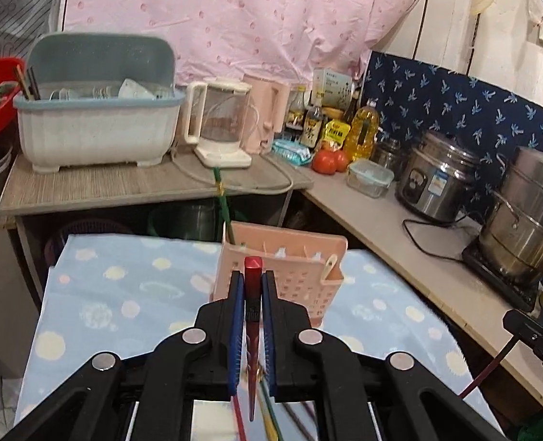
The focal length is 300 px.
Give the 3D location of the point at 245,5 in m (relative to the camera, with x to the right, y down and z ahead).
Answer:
(-0.075, -0.698, 0.775)

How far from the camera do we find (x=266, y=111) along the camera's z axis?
848 mm

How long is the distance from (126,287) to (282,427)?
0.316 meters

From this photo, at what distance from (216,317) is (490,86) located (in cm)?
121.0

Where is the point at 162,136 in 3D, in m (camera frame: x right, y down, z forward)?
(-0.253, -0.195, 0.634)

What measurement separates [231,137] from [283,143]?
316 mm

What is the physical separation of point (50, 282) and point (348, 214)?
0.705m

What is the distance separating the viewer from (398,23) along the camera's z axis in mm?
1104

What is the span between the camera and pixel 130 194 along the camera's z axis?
556 millimetres

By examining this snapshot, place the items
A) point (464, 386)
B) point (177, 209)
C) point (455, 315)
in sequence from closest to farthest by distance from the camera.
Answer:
1. point (464, 386)
2. point (455, 315)
3. point (177, 209)

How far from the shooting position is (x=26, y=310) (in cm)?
57.1

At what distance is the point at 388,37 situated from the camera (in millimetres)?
1160

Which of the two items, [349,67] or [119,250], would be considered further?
[349,67]

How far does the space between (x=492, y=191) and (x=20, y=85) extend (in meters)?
1.484

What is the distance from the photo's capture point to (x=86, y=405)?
4.4 centimetres

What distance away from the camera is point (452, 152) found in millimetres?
761

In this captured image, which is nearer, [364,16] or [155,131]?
[155,131]

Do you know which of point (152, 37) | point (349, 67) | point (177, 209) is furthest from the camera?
point (349, 67)

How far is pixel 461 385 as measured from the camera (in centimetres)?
39.3

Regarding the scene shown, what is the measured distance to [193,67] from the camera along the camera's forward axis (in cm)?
82.3

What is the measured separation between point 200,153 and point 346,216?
1.393 ft

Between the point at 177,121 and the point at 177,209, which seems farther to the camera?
the point at 177,209

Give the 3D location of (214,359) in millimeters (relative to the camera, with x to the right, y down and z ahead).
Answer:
(-14, 36, 70)
